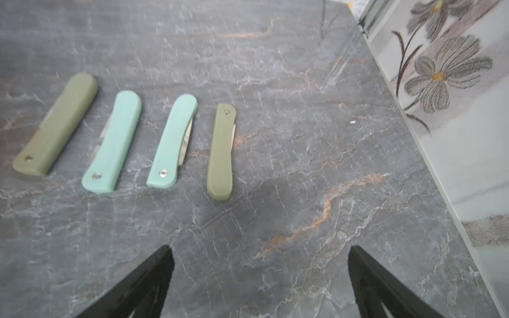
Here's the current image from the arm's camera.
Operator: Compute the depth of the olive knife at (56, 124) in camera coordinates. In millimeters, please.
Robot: 165
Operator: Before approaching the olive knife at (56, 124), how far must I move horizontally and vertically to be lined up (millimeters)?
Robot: left by 188, then up by 37
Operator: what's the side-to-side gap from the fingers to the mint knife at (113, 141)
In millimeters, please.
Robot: left by 134
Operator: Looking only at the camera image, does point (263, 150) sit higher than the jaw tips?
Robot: yes
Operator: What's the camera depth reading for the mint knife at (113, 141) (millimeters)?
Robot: 164
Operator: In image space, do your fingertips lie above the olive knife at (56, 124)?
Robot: no
